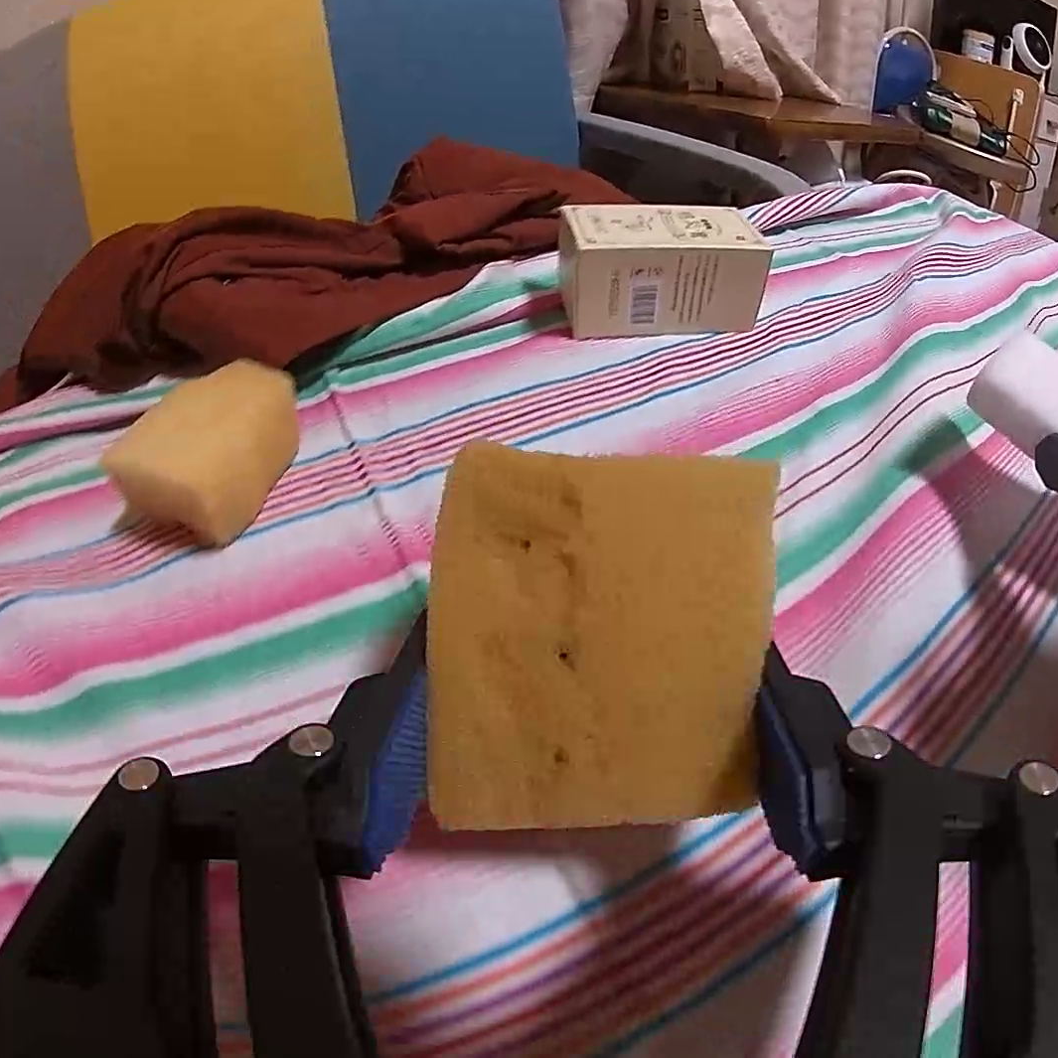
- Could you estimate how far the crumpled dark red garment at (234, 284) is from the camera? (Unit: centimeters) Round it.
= 25
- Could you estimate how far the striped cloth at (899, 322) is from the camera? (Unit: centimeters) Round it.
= 32
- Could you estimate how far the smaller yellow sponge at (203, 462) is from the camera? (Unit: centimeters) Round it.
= 17
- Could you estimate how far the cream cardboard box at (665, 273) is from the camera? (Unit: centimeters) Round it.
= 28
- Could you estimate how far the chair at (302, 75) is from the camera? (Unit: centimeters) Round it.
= 64
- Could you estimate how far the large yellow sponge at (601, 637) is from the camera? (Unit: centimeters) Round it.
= 10
